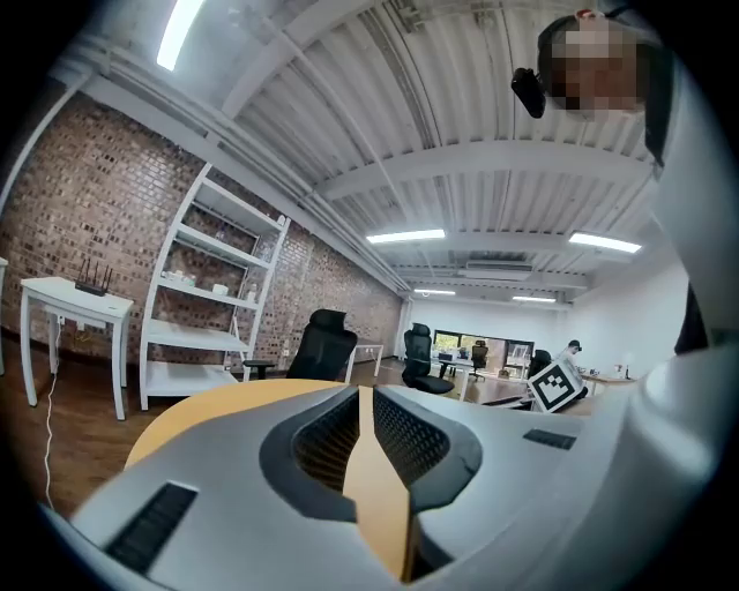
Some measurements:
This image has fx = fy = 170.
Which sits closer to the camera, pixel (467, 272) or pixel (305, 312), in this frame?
pixel (305, 312)
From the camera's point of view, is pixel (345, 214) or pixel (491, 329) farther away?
pixel (491, 329)
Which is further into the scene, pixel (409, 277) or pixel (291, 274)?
pixel (409, 277)
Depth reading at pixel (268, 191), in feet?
roughly 6.5 feet
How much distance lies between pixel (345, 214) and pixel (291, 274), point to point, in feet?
roughly 4.9 feet
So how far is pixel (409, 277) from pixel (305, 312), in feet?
roughly 10.9 feet
